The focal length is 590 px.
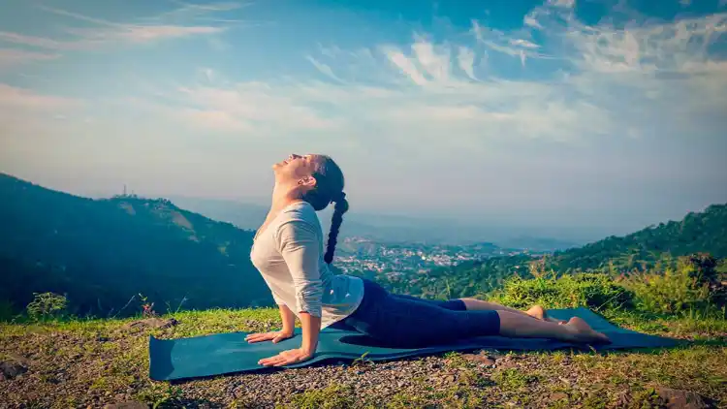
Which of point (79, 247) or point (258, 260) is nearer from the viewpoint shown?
point (258, 260)

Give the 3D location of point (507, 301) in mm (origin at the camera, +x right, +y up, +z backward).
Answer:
(1769, -1197, -7266)

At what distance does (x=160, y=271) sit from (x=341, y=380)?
12776 millimetres

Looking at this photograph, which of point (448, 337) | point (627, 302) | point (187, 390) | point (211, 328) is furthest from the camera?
point (627, 302)

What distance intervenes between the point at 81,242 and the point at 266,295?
23.6ft

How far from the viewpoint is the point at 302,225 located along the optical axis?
3.96 metres

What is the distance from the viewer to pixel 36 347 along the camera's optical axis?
495cm

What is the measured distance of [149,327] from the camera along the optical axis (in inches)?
225

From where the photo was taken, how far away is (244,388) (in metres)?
3.81

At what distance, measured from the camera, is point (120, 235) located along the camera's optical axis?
58.2 ft

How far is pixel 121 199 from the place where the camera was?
19797 millimetres

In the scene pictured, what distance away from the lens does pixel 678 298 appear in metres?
6.77

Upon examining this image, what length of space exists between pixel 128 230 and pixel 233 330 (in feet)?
46.4

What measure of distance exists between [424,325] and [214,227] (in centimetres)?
1444

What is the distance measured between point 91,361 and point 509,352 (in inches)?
126

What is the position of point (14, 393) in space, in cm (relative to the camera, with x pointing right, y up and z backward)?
(-227, -123, -384)

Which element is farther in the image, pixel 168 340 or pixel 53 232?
pixel 53 232

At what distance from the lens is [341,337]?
479cm

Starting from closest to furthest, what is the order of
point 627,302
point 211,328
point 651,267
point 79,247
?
point 211,328 → point 627,302 → point 651,267 → point 79,247

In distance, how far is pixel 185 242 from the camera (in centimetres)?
1725

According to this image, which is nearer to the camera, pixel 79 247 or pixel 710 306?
pixel 710 306

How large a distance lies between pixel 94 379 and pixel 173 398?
88cm

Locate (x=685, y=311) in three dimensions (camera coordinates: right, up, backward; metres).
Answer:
(3.65, -1.21, -6.69)
